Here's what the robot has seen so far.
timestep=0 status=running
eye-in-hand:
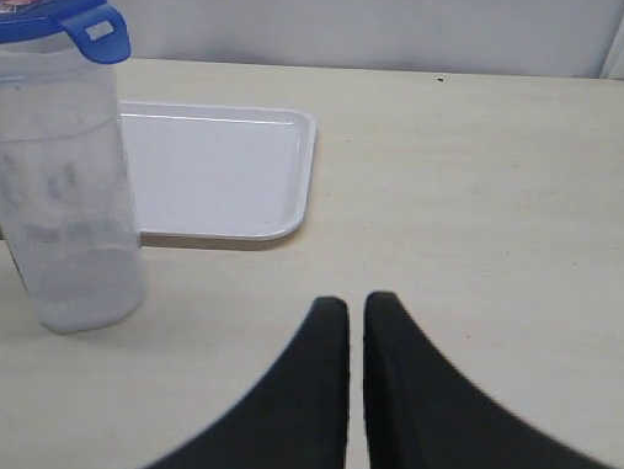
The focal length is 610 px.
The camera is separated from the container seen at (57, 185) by 30.9cm.
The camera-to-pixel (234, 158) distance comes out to 54.0cm.
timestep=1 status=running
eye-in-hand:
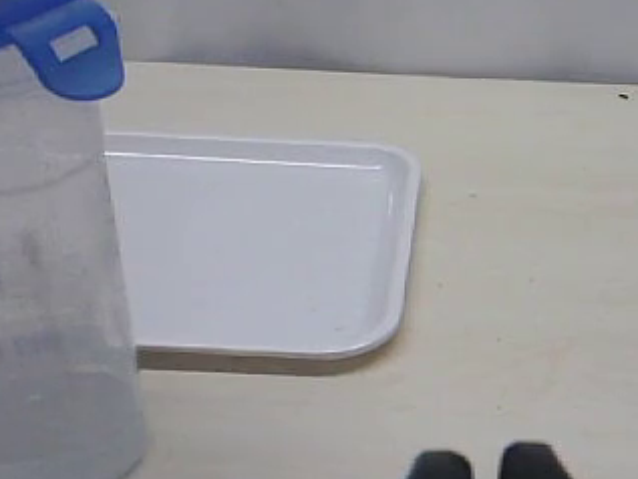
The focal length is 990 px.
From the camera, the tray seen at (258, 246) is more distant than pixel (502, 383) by 9.9cm.
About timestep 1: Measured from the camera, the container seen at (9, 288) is 32.6cm away.
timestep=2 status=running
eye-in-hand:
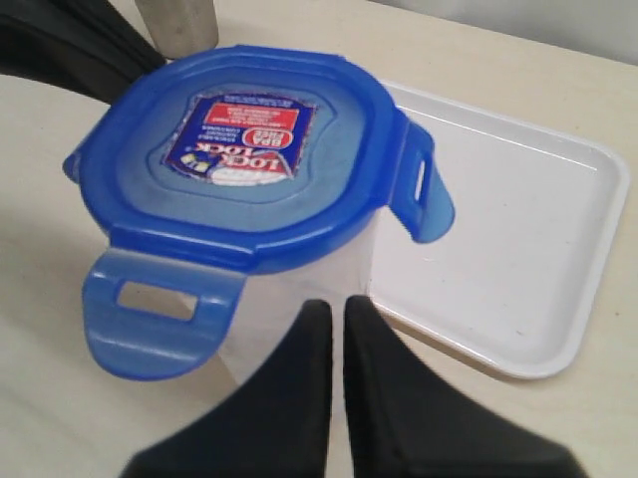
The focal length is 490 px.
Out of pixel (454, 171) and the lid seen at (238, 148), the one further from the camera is pixel (454, 171).
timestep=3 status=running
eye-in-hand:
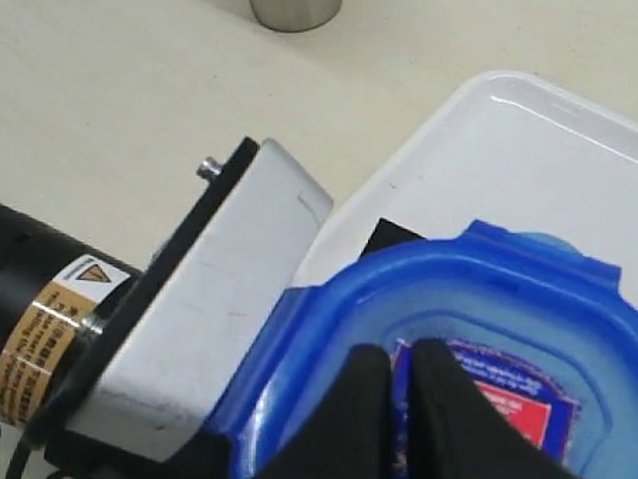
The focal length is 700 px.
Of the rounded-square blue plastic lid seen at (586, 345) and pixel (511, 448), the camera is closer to pixel (511, 448).
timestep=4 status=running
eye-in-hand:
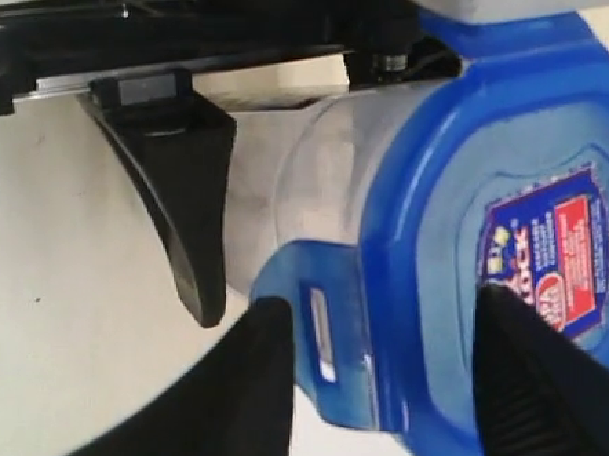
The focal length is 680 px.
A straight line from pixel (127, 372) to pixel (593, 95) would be 21.3cm long.
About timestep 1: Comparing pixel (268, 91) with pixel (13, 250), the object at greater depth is pixel (268, 91).
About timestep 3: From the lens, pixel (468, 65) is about 44.7cm away.
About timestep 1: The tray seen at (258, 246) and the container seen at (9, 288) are 21.4cm apart.
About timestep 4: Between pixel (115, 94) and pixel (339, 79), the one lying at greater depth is pixel (339, 79).
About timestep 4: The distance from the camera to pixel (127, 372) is 28.2cm.
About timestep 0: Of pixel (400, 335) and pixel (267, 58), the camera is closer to pixel (400, 335).
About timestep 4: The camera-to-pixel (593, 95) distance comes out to 13.6cm.
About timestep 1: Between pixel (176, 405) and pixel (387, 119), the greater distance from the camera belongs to pixel (387, 119).
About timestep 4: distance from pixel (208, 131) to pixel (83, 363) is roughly 15.5cm
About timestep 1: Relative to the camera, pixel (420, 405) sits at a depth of 42.0cm.
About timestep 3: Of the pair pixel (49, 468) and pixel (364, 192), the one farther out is pixel (364, 192).
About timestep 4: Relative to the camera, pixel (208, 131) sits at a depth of 15.1cm.
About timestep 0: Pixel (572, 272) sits 43.3cm from the camera.
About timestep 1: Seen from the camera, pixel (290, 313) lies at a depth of 47.7cm.
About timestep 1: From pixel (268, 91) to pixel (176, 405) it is 33.4cm.
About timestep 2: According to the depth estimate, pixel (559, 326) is 29.8cm from the camera.
